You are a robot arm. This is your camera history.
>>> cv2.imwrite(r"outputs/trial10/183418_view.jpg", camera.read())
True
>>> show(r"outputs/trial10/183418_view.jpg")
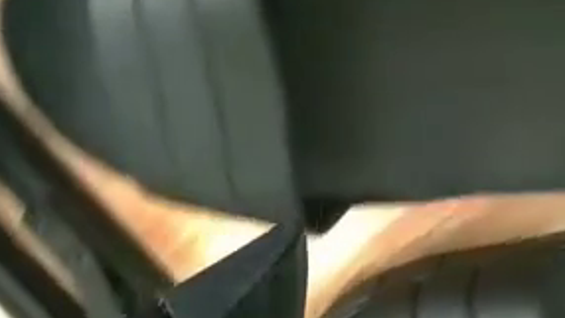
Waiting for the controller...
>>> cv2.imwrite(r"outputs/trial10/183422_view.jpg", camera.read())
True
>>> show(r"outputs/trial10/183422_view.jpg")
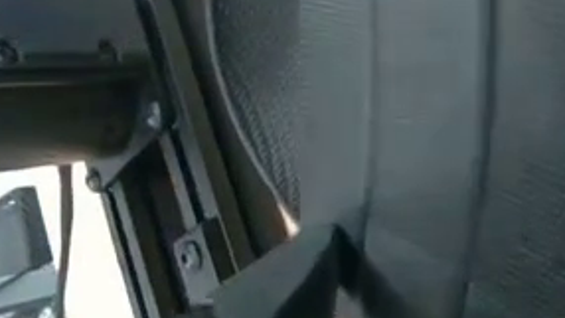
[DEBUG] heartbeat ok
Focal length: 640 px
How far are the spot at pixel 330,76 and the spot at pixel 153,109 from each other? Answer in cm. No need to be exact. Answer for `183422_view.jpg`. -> 12
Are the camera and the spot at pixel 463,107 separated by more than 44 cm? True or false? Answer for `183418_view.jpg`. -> False.
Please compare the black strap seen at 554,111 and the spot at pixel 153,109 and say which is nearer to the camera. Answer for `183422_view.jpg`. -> black strap seen at 554,111
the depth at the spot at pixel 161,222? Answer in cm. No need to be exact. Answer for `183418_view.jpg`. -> 30
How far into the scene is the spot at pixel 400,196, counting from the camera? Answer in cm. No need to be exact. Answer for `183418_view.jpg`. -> 24
